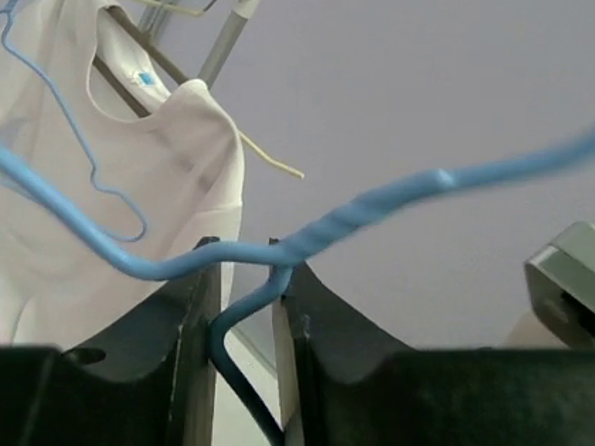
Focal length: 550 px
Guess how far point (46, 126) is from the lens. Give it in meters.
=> 0.650 meters.
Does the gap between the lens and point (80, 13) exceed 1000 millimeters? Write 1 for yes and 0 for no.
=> 0
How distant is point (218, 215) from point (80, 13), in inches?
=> 11.6 inches.
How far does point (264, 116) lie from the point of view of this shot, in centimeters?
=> 87.1 centimeters.
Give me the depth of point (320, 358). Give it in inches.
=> 2.9 inches.
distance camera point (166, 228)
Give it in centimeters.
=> 53.0 centimeters.
